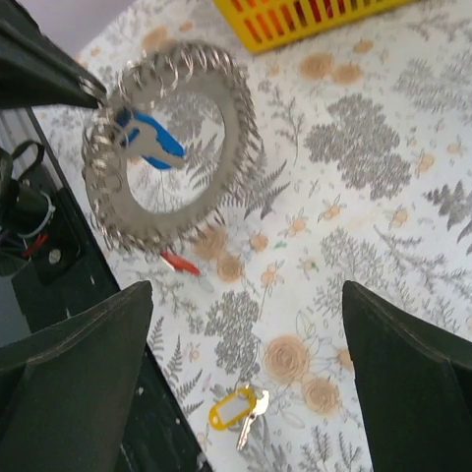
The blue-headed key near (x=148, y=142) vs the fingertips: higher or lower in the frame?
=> Higher.
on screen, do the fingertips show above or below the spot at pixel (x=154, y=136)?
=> Below.
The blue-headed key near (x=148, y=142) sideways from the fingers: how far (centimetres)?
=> 5.9 centimetres to the left.
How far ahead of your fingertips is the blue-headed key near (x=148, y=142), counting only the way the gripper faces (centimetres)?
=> 11.2 centimetres.
